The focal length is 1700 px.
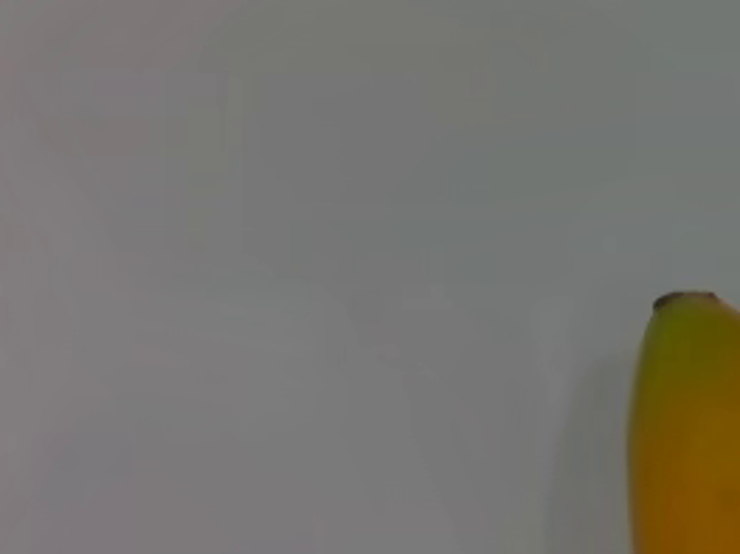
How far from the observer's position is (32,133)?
0.314 m

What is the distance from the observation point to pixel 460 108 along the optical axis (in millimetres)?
300

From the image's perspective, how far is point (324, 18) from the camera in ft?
1.040

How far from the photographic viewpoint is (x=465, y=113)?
29.9 centimetres

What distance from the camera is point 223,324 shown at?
0.928 feet

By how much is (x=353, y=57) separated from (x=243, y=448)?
0.080 meters

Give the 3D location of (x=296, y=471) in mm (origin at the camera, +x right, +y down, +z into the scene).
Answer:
(-11, 30, 266)

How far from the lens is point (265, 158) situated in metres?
0.301

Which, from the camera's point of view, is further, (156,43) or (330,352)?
(156,43)

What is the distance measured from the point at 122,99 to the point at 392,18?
0.169 ft

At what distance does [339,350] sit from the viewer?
27.6cm

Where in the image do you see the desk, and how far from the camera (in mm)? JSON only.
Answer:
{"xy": [156, 97], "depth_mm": 314}

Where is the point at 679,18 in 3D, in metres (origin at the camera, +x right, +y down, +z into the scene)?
(0.056, -0.047, 0.301)

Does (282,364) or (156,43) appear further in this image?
(156,43)

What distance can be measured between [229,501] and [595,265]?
0.226 feet

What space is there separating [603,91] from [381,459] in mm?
79

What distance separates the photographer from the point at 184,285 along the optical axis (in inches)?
11.36

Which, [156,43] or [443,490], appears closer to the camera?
[443,490]
